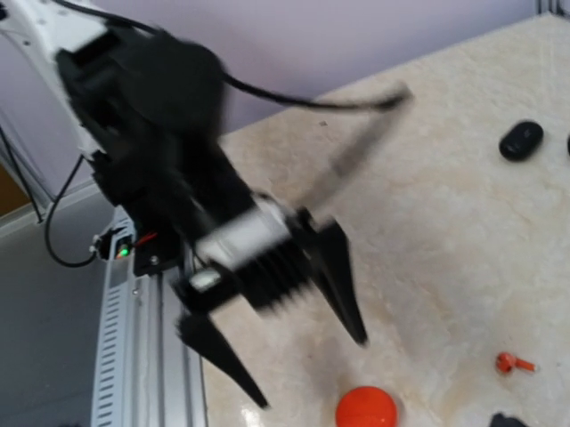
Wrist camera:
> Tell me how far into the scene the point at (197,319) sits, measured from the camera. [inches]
Around 10.9 inches.
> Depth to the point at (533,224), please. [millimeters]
422 millimeters.
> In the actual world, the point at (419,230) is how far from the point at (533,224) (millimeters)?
Roughly 118 millimeters in a straight line.
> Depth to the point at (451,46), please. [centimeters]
Maybe 73.9 centimeters.
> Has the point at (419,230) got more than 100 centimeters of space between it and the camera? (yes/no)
No
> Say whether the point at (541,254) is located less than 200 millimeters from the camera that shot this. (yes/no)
No
